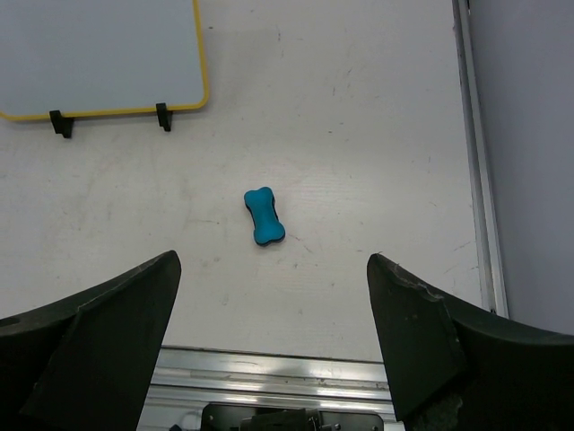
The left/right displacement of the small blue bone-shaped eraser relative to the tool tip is 3 cm to the left.
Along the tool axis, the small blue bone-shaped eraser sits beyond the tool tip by 22 cm.
